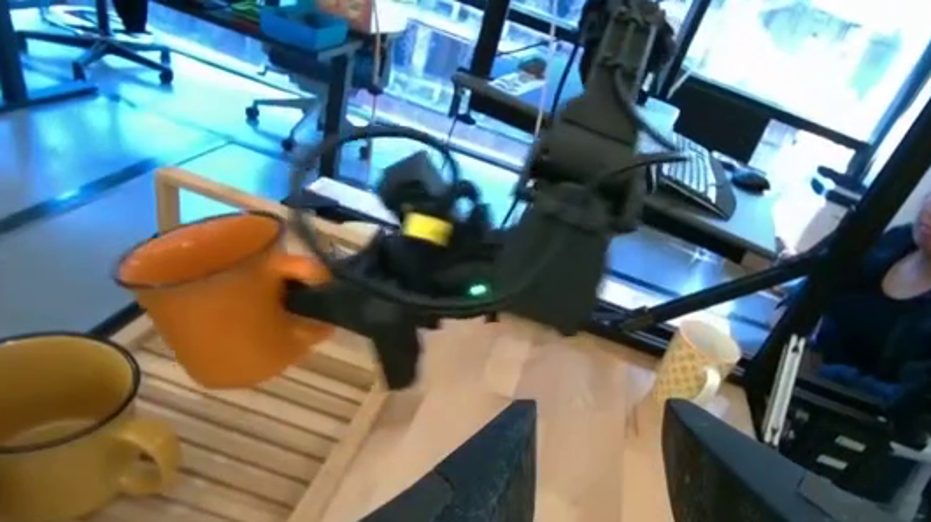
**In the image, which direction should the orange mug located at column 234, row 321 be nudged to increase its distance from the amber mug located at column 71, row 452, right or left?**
right

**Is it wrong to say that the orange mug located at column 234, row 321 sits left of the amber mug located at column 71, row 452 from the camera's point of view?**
yes

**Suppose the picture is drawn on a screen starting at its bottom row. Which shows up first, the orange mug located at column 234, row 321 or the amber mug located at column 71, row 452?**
the amber mug

